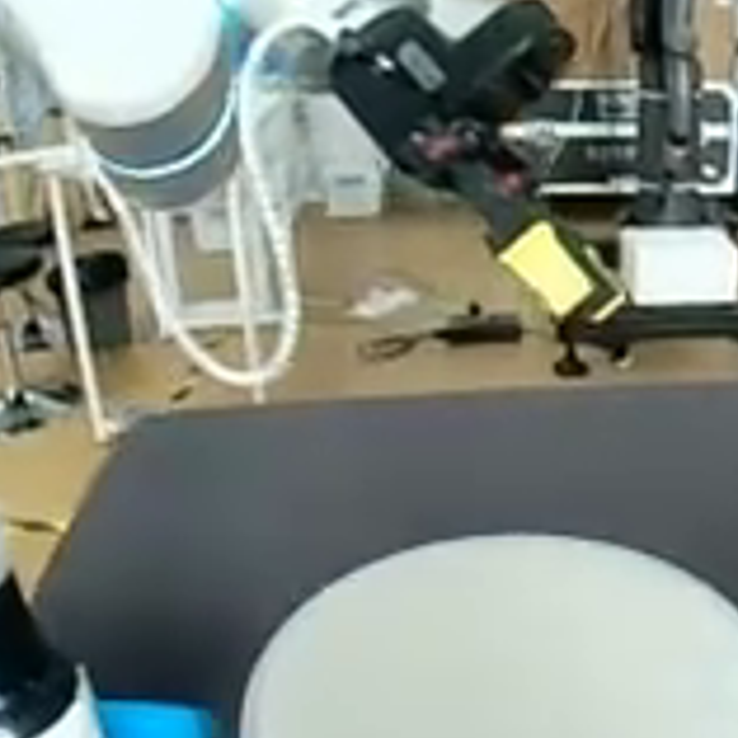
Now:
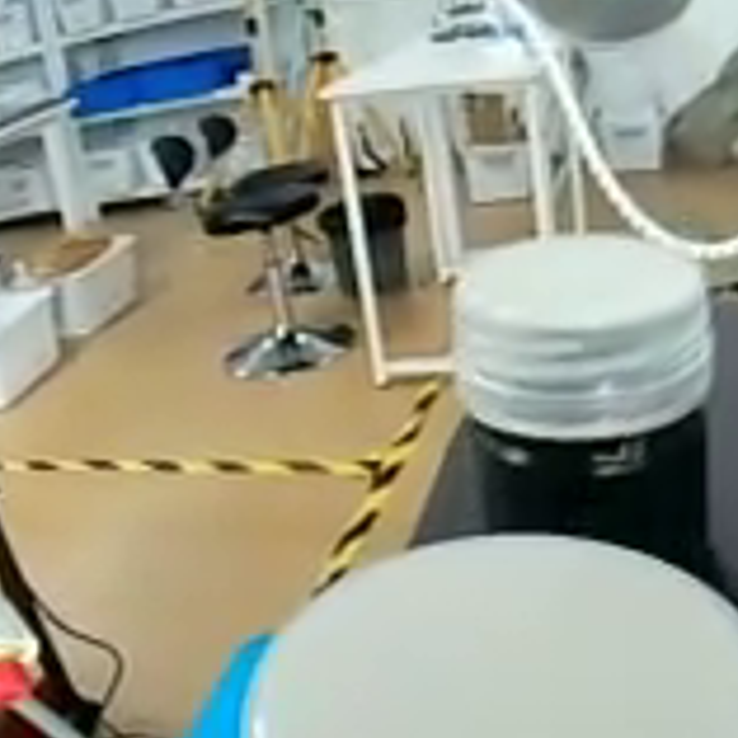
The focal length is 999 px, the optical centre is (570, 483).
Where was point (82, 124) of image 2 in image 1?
out of view
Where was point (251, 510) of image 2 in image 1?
out of view
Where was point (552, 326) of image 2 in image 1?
out of view
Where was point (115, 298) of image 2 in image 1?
out of view
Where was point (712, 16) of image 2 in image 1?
hidden
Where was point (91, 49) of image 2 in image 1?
out of view
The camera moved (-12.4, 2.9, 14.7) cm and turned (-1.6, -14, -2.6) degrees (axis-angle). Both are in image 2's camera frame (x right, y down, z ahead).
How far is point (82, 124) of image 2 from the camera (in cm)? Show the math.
In image 1: out of view, so can't triangulate
Depth: about 390.6 cm
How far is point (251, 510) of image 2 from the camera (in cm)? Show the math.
In image 1: out of view, so can't triangulate
Depth: about 192.6 cm
